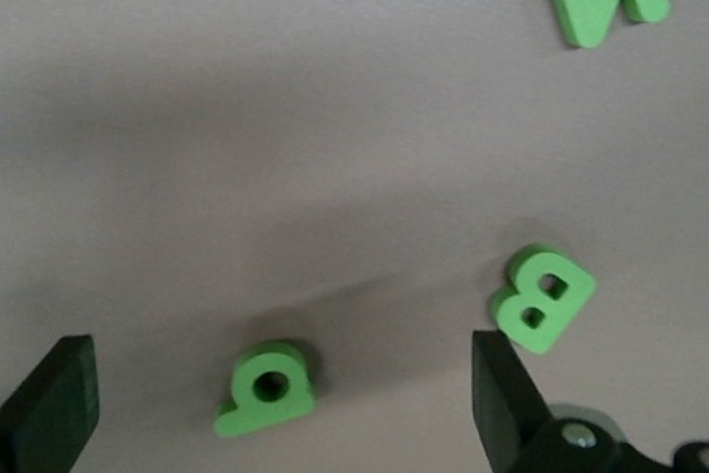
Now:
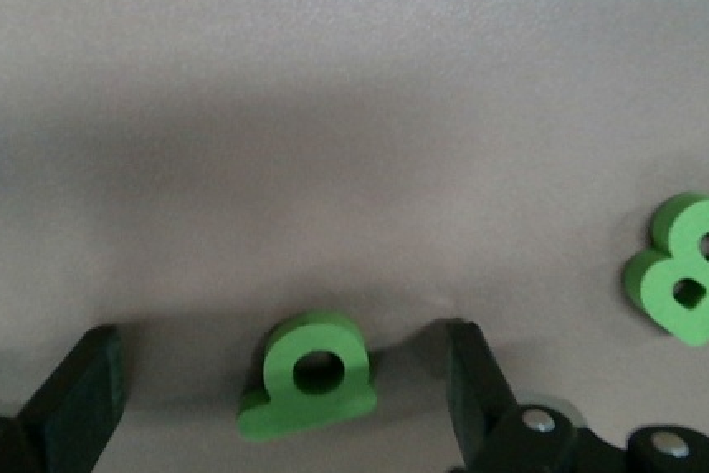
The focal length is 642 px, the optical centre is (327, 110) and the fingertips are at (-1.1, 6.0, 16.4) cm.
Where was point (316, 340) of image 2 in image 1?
[268, 364]
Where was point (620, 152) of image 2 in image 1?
[483, 218]
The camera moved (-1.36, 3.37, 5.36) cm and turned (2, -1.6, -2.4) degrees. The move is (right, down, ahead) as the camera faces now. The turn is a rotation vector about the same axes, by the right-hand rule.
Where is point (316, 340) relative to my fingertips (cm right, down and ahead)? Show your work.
In image 1: (268, 364)
Lens distortion: small
Corrected for the turn = (268, 364) rotated by (-2, 1.6, 2.4) degrees = (274, 387)
Disparity in y = 387 - 340 = 47 px
Pixels from centre = 387 - 110 = 277 px
Depth = (focal length · move down - pixels from centre · move ahead) / disparity = (642 · 3.37 - 277 · 5.36) / 47 = (2163.54 - 1484.72) / 47 = 678.82 / 47 = 14.4 cm
Right of the camera = (x - centre x) · depth / focal length = (316 - 327) · 14.4 / 642 = -0.2 cm
Down from the camera = (y - centre y) · depth / focal length = (340 - 110) · 14.4 / 642 = 5.2 cm
Offset = (right, down, depth) - fingertips = (-0.2, 5.2, 14.4) - (-1.1, 6.0, 16.4) = (0.9, -0.8, -2.0) cm
Would closing now pinch that exact spot? yes
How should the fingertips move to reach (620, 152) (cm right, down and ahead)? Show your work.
In image 1: (483, 218)
Lens distortion: small
Corrected for the turn = (483, 218) rotated by (-2, 1.6, 2.4) degrees = (498, 249)
Disparity in x = 498 - 620 = -122 px
Pixels from centre = 498 - 327 = 171 px
Depth = (focal length · move right - pixels from centre · move ahead) / disparity = (642 · (-1.36) - 171 · 5.36) / (-122) = (-873.12 - 916.56) / (-122) = -1789.68 / (-122) = 14.7 cm
Right of the camera = (x - centre x) · depth / focal length = (620 - 327) · 14.7 / 642 = 6.7 cm
Down from the camera = (y - centre y) · depth / focal length = (152 - 110) · 14.7 / 642 = 1.0 cm
Offset = (right, down, depth) - fingertips = (6.7, 1.0, 14.7) - (-1.1, 6.0, 16.4) = (7.8, -5.0, -1.7) cm
Would closing now pinch that exact spot? no
